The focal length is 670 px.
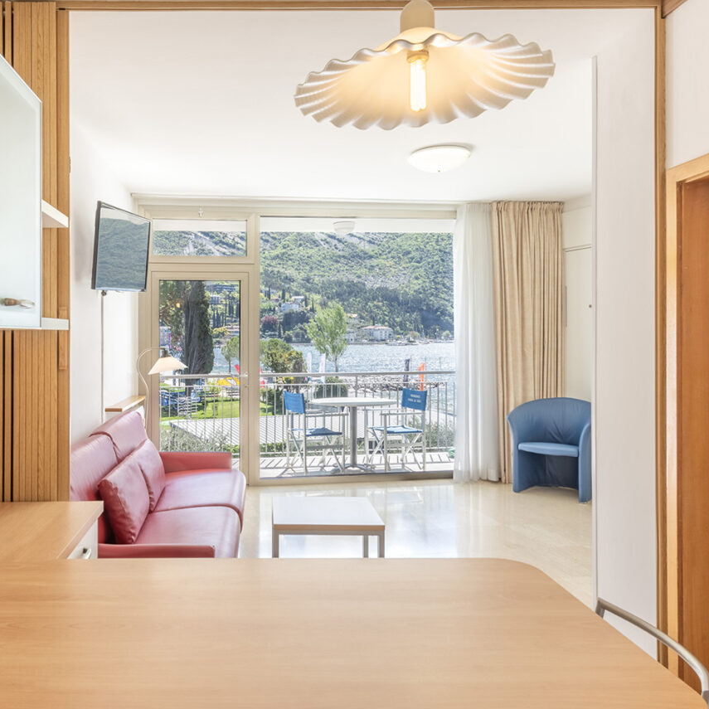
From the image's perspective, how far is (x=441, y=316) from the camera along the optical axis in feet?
23.5

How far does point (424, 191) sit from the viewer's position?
5775 mm

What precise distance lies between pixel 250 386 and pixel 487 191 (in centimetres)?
270

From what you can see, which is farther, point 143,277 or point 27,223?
point 143,277

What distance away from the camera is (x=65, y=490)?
2383 mm

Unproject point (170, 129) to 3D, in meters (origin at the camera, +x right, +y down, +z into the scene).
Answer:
(-1.10, -1.34, 3.93)

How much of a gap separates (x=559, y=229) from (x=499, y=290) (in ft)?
2.71

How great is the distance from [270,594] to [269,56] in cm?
236

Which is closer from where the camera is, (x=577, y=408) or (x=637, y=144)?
(x=637, y=144)

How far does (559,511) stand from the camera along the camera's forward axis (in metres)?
5.34

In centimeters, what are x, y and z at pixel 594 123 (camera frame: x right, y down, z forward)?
(106, -103, 301)

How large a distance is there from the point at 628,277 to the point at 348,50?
152cm

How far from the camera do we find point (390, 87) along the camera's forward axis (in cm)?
138

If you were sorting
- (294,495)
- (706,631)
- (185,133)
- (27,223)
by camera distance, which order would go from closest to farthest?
(27,223)
(706,631)
(185,133)
(294,495)

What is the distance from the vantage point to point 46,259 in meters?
2.38

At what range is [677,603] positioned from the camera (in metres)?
2.49

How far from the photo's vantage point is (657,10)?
2577 mm

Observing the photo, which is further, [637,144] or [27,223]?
[637,144]

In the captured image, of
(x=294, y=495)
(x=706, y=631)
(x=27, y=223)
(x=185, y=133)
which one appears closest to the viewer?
(x=27, y=223)

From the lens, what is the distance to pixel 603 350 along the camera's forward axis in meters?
2.92

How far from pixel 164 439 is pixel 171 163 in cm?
260

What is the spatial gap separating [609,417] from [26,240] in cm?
233

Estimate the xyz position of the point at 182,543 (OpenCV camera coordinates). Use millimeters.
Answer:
(-769, 846, 2939)
